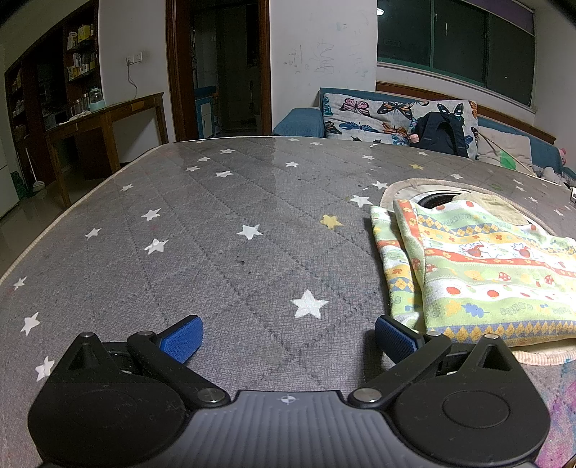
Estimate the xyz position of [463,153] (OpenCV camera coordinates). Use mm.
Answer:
(959, -557, 1183)

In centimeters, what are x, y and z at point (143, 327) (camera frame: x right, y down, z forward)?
(-9.2, 4.6, 14.3)

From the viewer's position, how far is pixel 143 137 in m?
1.894

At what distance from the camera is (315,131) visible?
1.145 metres

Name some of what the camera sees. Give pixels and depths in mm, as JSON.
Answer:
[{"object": "grey star-printed table", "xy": [216, 252], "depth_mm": 203}, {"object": "beige cloth", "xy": [493, 207], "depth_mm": 231}, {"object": "folded patterned towel", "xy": [479, 277], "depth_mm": 153}]

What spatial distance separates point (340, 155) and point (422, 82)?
1975 millimetres

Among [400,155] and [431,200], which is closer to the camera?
[431,200]

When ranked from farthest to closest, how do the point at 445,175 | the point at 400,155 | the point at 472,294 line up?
the point at 400,155 → the point at 445,175 → the point at 472,294

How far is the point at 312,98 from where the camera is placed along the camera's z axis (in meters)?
1.655

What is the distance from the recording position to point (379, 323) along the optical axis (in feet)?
0.424

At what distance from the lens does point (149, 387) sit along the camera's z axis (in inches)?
2.22

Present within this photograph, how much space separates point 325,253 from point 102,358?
0.548 feet

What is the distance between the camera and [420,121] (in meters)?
1.239

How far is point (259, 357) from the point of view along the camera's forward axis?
13.2 centimetres

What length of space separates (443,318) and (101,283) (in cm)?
23.6

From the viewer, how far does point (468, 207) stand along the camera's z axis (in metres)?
0.214

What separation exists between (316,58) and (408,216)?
183.1 centimetres

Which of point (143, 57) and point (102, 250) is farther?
point (143, 57)
